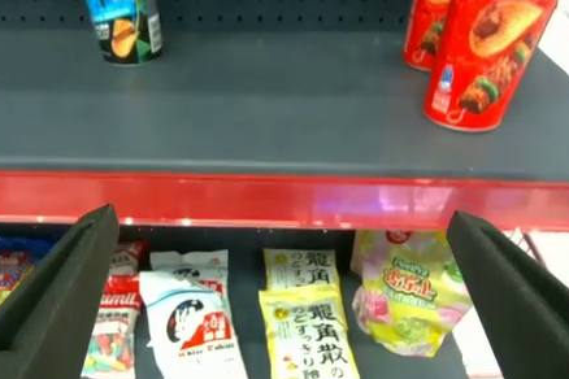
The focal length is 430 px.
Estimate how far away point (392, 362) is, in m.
0.64
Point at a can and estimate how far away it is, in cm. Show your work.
Pixel: (495, 27)
Opposite edges: (442, 36), (521, 73)
Size in the image = √((521 - 442)² + (73 - 36)²) = 87 px
Physical size ≈ 6.6 cm
Distance = focal length · physical size / size in the image = 430 · 6.6 / 87 = 32.6 cm
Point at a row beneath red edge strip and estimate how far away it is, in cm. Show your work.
Pixel: (224, 200)
Opposite edges: (253, 226), (254, 175)
Size in the image = √((254 - 253)² + (226 - 175)²) = 51 px
Physical size ≈ 3.8 cm
Distance = focal length · physical size / size in the image = 430 · 3.8 / 51 = 32.0 cm
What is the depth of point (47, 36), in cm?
51.1
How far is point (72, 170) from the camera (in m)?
0.32
